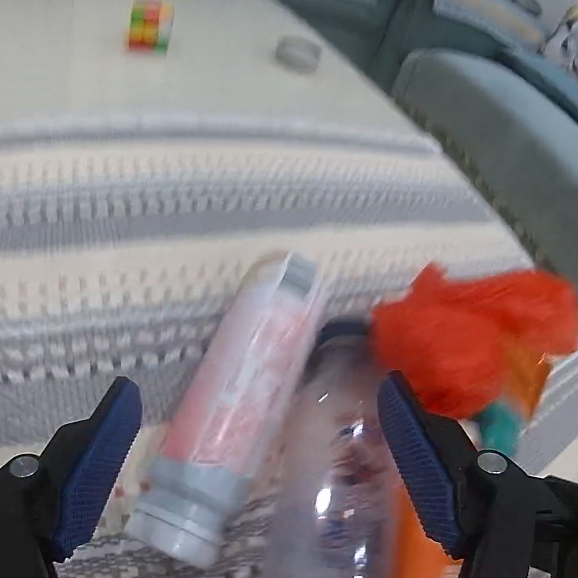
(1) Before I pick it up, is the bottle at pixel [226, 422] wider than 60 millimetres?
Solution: Nope
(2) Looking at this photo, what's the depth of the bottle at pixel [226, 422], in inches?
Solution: It's roughly 6.4 inches from the lens.
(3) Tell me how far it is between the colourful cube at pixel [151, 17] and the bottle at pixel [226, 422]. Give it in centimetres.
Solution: They're about 49.0 centimetres apart.
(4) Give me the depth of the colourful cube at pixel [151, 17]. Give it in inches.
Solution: Roughly 17.4 inches.
